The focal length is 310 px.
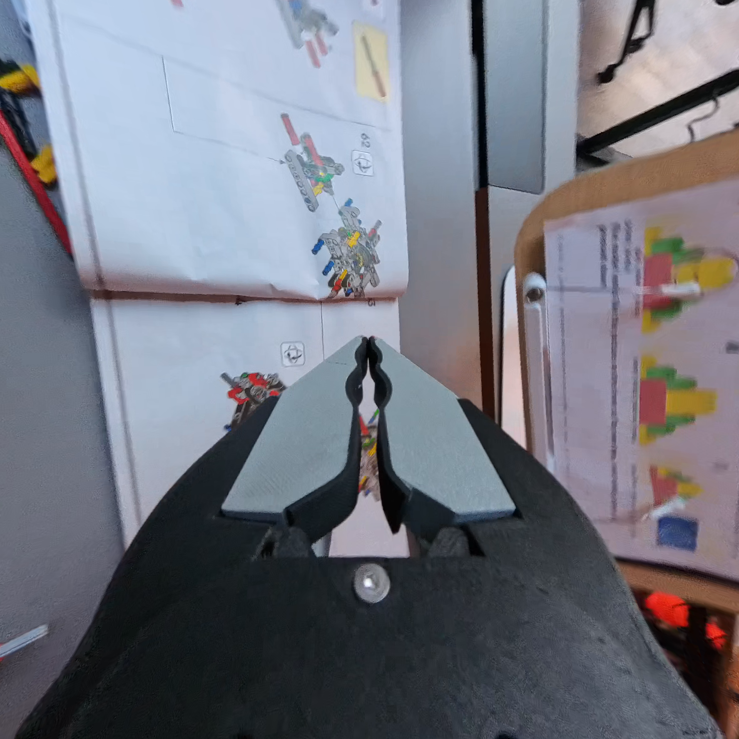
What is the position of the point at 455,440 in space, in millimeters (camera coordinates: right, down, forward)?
(23, 18, 81)

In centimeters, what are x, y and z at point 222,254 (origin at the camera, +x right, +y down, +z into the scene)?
(-8.3, -6.5, 17.5)

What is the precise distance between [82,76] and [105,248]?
2.95 inches

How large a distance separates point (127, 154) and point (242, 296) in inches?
3.22

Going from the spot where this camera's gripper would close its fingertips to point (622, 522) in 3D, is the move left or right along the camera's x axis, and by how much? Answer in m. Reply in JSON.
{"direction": "right", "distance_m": 0.209}

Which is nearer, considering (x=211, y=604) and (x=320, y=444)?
(x=211, y=604)

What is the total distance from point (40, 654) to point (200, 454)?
121 mm

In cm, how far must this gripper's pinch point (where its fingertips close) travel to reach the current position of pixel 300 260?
8.6

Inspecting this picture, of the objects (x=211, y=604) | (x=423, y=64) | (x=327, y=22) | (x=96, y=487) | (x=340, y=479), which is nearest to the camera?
(x=211, y=604)

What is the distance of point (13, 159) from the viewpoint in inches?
5.53

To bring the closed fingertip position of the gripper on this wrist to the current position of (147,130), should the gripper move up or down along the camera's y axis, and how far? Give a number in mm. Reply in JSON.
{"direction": "up", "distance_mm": 105}

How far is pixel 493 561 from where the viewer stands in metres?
0.053

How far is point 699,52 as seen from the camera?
2123 millimetres

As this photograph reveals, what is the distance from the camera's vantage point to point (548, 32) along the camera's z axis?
319 mm

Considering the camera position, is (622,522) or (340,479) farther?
(622,522)

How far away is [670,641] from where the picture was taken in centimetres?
140.3

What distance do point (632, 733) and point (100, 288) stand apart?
8.55 inches

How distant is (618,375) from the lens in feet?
0.754

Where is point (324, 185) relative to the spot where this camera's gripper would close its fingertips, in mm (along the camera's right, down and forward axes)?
(-29, -108, 54)

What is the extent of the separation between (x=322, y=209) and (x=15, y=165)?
0.479 ft

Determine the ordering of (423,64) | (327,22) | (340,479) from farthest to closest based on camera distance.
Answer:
(423,64) → (327,22) → (340,479)

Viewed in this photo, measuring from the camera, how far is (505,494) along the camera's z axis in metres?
0.068

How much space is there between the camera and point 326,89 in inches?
8.00

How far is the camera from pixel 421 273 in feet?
0.876

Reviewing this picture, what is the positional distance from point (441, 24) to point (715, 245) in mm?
261

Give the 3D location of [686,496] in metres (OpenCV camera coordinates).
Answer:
(0.237, 0.095, 0.233)

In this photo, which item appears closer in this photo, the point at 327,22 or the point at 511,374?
the point at 327,22
